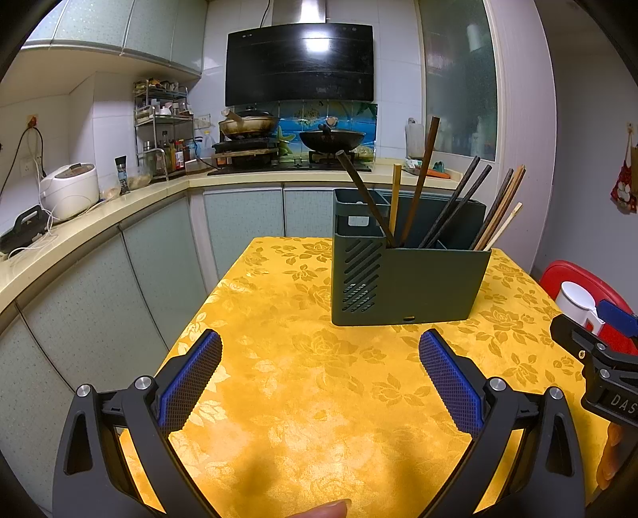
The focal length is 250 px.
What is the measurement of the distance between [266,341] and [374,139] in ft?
4.576

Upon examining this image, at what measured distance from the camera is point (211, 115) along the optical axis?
49.26 inches

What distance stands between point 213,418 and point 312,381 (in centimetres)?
10.9

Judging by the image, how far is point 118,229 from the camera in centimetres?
55.5

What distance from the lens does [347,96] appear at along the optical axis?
110.3cm

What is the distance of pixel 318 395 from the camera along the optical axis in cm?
22.1

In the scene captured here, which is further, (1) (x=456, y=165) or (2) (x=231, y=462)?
(1) (x=456, y=165)

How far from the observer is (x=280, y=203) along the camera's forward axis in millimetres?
973

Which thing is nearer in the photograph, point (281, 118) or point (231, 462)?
point (231, 462)

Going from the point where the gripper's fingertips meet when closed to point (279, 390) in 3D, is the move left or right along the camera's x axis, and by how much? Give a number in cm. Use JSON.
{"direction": "left", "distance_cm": 4.0}

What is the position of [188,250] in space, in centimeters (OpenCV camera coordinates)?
(-58.8, -6.2, 100.1)

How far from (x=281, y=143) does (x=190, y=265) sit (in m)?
0.887

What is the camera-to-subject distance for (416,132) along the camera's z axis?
3.888 feet

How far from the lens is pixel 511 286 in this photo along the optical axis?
0.380m

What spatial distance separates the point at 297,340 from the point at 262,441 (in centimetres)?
13.8

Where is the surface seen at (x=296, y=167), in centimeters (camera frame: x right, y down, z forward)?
(-9.4, -42.0, 101.1)

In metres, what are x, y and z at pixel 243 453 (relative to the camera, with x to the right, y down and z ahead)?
(-0.065, 0.164, 0.159)

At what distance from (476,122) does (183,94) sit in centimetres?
158.5

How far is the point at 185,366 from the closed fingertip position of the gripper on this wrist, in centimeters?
7.4

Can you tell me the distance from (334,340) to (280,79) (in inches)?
53.79

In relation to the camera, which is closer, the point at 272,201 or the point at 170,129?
the point at 272,201

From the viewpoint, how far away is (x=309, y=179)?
0.925 metres

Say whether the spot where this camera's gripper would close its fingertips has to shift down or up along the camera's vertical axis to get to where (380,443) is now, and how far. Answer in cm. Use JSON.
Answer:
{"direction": "down", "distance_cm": 12.4}

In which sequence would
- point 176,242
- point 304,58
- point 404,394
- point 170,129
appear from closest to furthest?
point 404,394
point 176,242
point 304,58
point 170,129

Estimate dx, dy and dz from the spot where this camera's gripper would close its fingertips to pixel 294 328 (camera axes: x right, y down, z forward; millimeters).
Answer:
(-31, 48, 181)

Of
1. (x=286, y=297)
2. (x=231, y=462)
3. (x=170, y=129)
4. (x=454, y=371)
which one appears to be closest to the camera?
(x=454, y=371)

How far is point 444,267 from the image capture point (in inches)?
10.55
